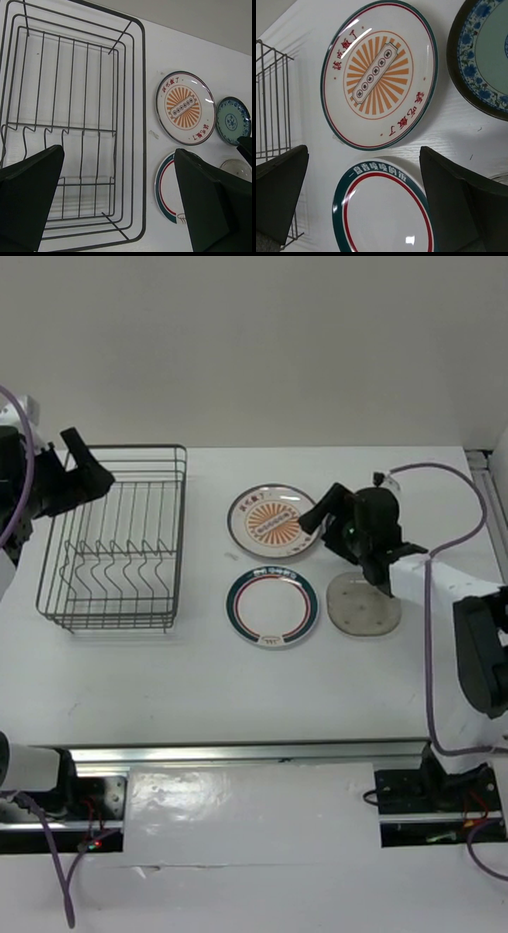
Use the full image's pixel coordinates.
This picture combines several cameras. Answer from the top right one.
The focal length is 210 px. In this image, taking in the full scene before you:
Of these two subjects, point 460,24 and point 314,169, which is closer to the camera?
point 460,24

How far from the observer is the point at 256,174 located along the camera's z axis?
0.285 feet

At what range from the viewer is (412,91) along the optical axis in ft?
0.85

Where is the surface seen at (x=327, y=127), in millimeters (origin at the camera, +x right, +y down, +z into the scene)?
(-96, 3, 359)

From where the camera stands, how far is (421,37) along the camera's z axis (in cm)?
24.8

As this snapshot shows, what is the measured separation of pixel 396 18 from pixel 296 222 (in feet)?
1.35

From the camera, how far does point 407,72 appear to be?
26.6cm

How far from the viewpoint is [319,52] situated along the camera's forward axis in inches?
14.83

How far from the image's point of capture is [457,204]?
0.279 feet

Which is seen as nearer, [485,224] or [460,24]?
[485,224]

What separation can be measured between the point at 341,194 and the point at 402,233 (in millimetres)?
107

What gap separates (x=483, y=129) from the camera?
0.21 metres

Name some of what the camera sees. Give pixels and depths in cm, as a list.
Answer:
- sunburst [379, 73]: 29.3 cm

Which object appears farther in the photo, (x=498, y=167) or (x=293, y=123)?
(x=293, y=123)

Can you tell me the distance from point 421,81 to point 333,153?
0.624ft

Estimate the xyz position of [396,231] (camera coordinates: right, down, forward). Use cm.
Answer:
(1.9, 13.8, 27.0)

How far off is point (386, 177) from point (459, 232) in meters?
0.20

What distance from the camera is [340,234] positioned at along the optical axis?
1.027ft
